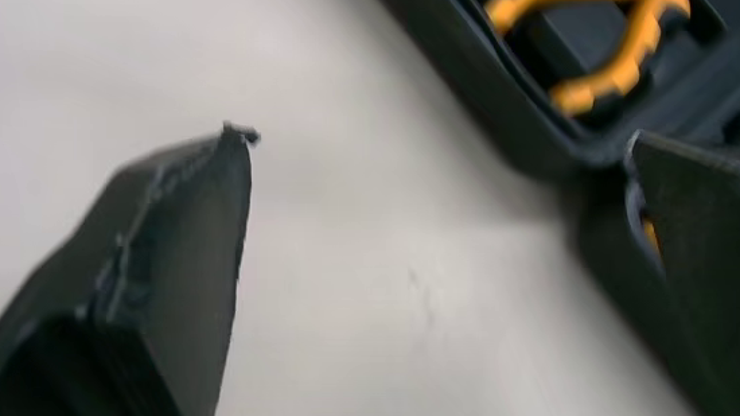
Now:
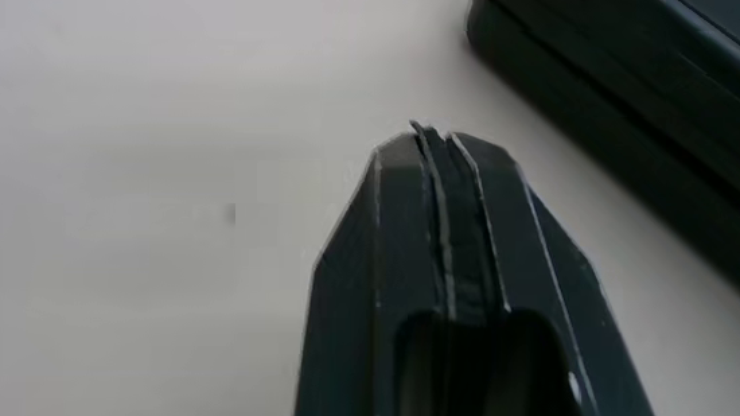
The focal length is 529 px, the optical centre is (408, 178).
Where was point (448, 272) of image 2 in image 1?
on the gripper
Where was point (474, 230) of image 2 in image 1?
on the gripper
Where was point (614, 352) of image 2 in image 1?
on the gripper
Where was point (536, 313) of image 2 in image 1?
on the gripper
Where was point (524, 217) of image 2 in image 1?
on the gripper
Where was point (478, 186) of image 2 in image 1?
on the gripper
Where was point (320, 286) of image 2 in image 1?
on the gripper
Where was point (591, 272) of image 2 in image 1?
on the gripper
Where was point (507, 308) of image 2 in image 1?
on the gripper
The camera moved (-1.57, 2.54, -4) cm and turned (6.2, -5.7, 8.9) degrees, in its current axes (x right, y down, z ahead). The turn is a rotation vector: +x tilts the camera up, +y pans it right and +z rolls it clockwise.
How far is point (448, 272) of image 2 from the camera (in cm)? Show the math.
Match in image 1: it moves with the camera, so can't triangulate
Depth: about 6.0 cm
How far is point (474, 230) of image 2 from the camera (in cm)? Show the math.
Match in image 1: it moves with the camera, so can't triangulate
Depth: about 6.4 cm
